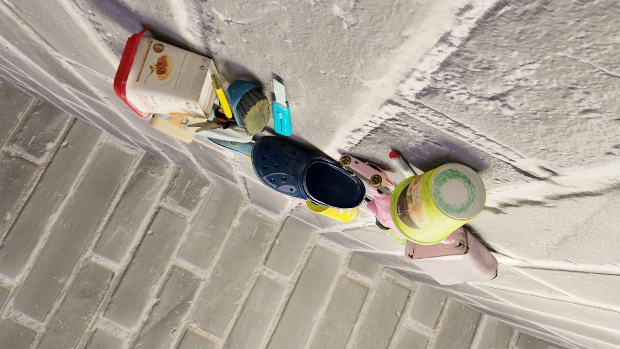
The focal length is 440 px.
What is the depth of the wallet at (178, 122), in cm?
81.3
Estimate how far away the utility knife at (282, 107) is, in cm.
71.2
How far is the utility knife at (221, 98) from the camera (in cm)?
70.9
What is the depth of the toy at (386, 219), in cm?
90.3
